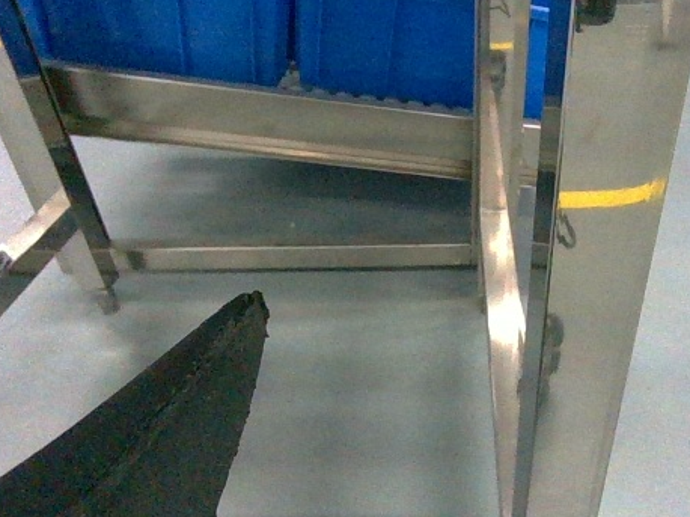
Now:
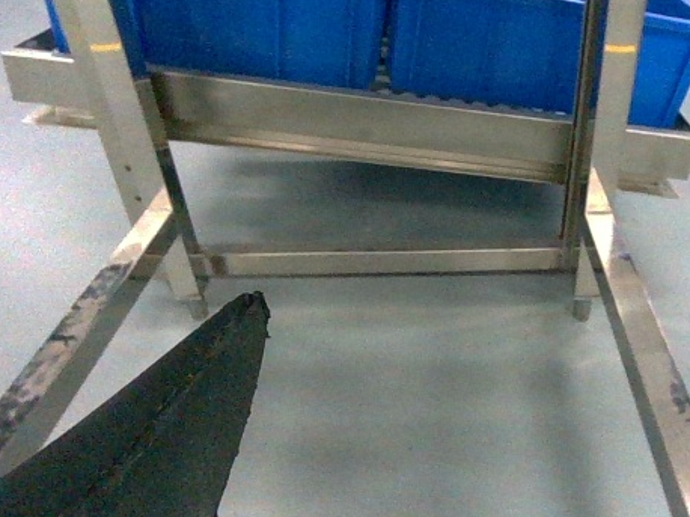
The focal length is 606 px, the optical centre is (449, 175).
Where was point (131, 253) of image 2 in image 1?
[20, 248]
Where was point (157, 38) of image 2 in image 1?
[63, 34]
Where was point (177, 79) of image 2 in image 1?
[80, 75]
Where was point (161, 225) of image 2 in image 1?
[55, 221]
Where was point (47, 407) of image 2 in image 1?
out of view
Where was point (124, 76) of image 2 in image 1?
[8, 73]
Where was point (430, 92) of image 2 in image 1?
[341, 89]
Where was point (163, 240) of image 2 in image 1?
[57, 236]
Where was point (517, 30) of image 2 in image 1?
[421, 27]
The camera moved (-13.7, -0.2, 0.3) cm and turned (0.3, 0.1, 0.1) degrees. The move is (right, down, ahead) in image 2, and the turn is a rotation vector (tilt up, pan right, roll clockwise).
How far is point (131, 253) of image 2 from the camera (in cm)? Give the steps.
Same point in image 1: (20, 248)
Lens distortion: small
Corrected for the turn = (20, 248) rotated by (-0.3, -0.1, -0.1) degrees = (18, 252)
Disparity in x = 18 - 131 = -113 px
Pixels from centre = 18 - 449 = -431 px
Depth = (focal length · move right - pixels from centre · move ahead) / disparity = (606 · (-13.7) - (-431) · 0.3) / (-113) = (-8302.2 - (-129.3)) / (-113) = -8172.9 / (-113) = 72.3 cm
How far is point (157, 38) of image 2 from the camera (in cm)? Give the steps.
Same point in image 1: (63, 34)
Lens distortion: small
Corrected for the turn = (63, 34) rotated by (-0.3, -0.1, -0.1) degrees = (62, 38)
Disparity in x = 62 - 157 = -95 px
Pixels from centre = 62 - 449 = -387 px
Depth = (focal length · move right - pixels from centre · move ahead) / disparity = (606 · (-13.7) - (-387) · 0.3) / (-95) = (-8302.2 - (-116.1)) / (-95) = -8186.1 / (-95) = 86.2 cm
